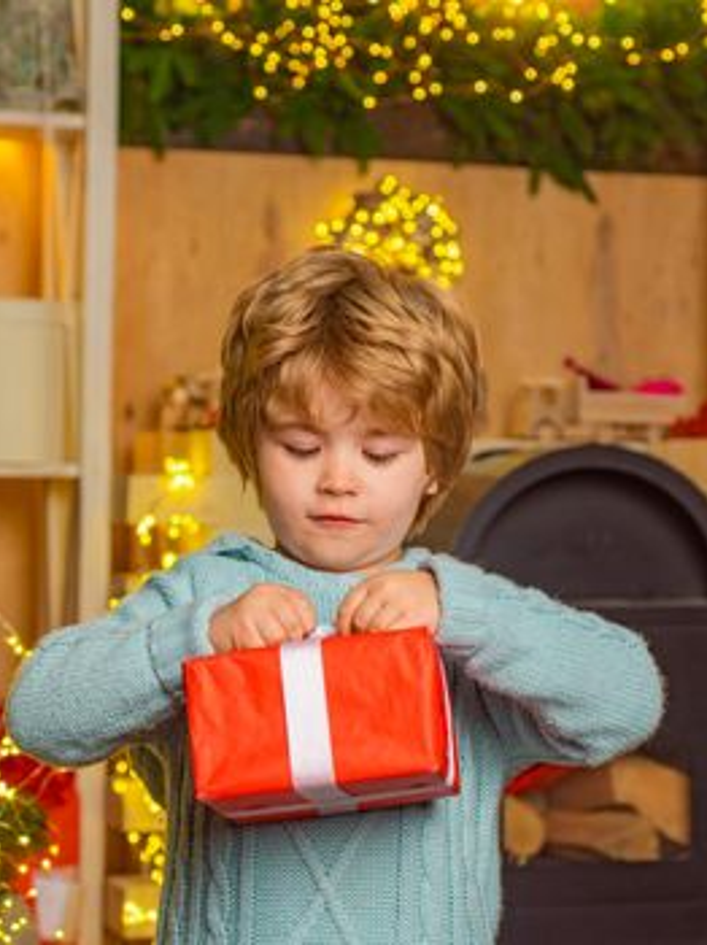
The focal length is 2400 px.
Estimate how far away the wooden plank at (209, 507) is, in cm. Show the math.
Edges: (124, 508), (263, 513)
Actual span ≈ 21.7 cm
Span in the image = √((263 − 124)² + (513 − 508)²) = 139 px
Depth = focal length × actual span ÷ span in the image = 2400 × 21.7 ÷ 139 = 374.7 cm
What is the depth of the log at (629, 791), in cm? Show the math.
Edges: (553, 786), (690, 827)
Actual span ≈ 22.2 cm
Span in the image = √((690 − 553)² + (827 − 786)²) = 143 px
Depth = focal length × actual span ÷ span in the image = 2400 × 22.2 ÷ 143 = 372.6 cm
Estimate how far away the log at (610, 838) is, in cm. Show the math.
Edges: (545, 831), (660, 837)
Actual span ≈ 17.9 cm
Span in the image = √((660 − 545)² + (837 − 831)²) = 115 px
Depth = focal length × actual span ÷ span in the image = 2400 × 17.9 ÷ 115 = 373.6 cm
